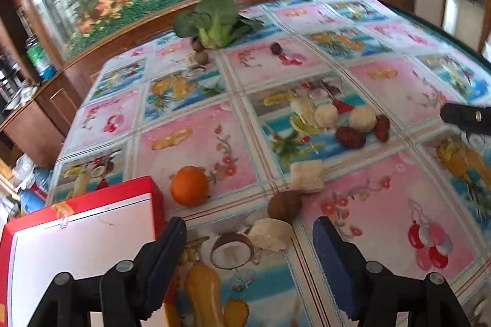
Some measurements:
the orange at (189, 184) - width - 3.1cm
camera range to the orange at (189, 184) - 18.0cm
